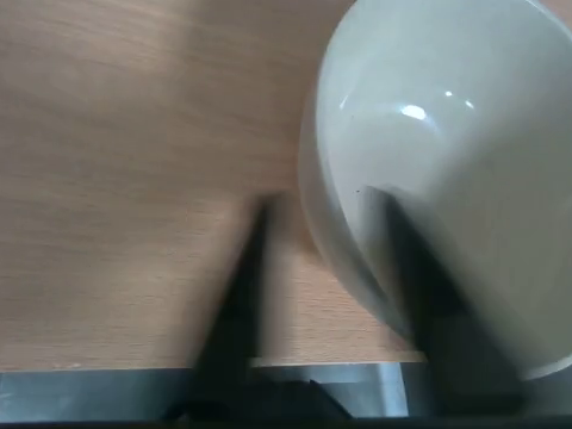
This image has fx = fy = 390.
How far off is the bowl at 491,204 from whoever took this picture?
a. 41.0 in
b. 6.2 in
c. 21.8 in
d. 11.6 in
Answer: b
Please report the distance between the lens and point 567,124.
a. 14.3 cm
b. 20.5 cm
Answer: a
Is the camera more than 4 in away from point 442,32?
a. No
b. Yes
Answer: b
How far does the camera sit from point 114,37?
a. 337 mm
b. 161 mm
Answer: b
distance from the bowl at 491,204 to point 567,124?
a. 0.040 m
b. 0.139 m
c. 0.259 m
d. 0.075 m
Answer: a
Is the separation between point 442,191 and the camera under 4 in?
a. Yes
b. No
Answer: b
